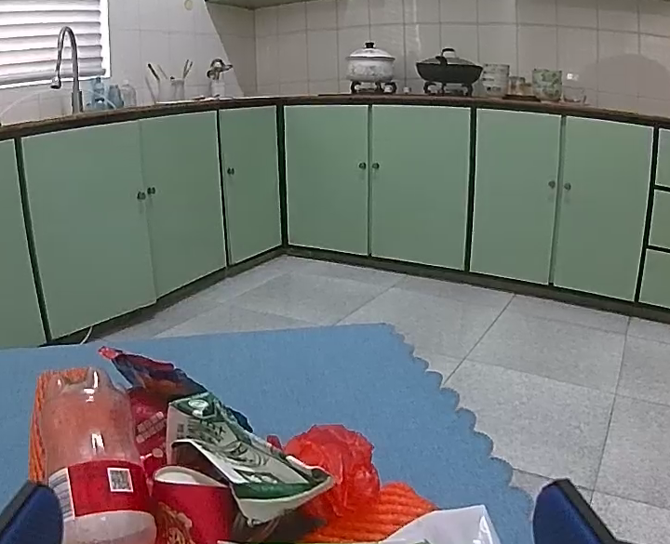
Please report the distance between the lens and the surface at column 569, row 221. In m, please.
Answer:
I'd say 2.109 metres.
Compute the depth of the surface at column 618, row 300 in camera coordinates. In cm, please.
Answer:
207.7 centimetres from the camera.
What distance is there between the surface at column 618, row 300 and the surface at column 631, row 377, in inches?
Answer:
It's about 21.3 inches.
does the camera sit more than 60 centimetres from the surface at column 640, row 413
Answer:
Yes.
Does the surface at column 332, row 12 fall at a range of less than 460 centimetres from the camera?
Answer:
Yes.
